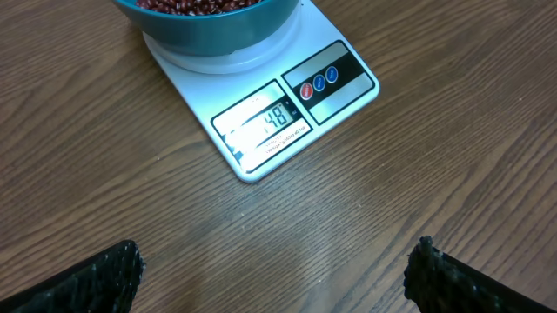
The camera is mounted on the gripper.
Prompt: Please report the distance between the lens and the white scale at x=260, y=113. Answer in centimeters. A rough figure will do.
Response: 24 cm

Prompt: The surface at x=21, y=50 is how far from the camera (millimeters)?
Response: 269 mm

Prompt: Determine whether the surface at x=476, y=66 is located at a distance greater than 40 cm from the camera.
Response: no

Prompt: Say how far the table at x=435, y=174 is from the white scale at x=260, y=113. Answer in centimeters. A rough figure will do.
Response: 16 cm

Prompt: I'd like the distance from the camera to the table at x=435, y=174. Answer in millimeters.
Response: 249 mm

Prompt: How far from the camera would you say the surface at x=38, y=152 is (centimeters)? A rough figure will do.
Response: 24 cm

